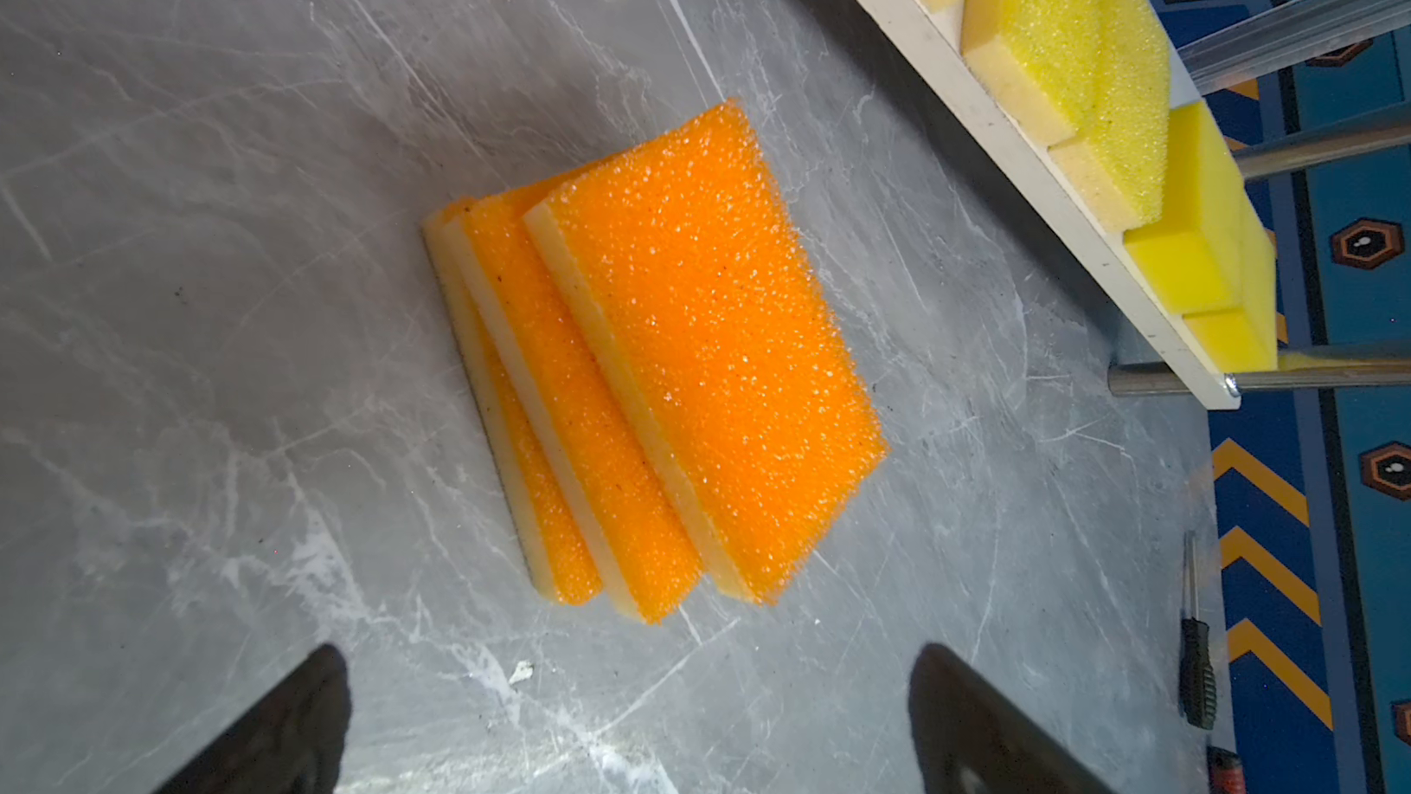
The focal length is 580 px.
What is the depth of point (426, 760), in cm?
16.6
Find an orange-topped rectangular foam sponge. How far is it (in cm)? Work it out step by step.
Pixel: (667, 237)
Endpoints: (627, 152), (816, 545)
Size in the image = sqrt((816 - 627)^2 + (545 - 152)^2) = 436 px
True size: about 11.3 cm
Distance = focal length * true size / size in the image = 580 * 11.3 / 436 = 15.0 cm
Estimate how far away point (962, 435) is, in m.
0.330
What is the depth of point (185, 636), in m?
0.139
